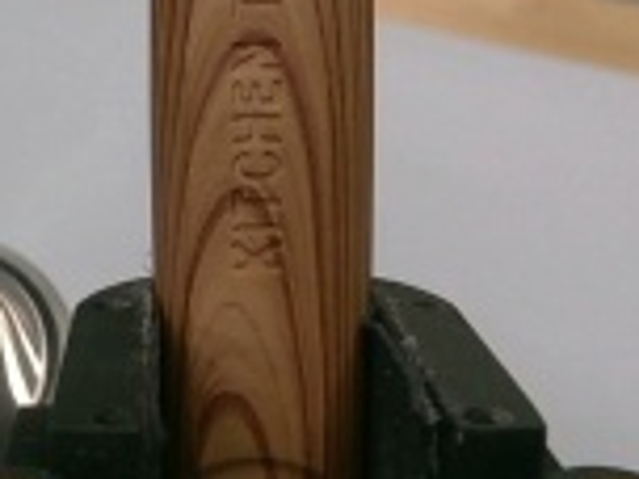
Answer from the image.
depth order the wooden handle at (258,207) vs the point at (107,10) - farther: The point at (107,10).
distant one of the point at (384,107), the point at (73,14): The point at (73,14).
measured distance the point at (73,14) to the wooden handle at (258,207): 0.384 metres.
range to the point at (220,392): 0.092 metres.
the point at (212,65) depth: 0.092 metres.
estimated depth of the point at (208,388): 0.092 metres.
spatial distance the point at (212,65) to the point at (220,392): 0.033 metres.
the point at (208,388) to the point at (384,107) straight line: 0.290 metres.
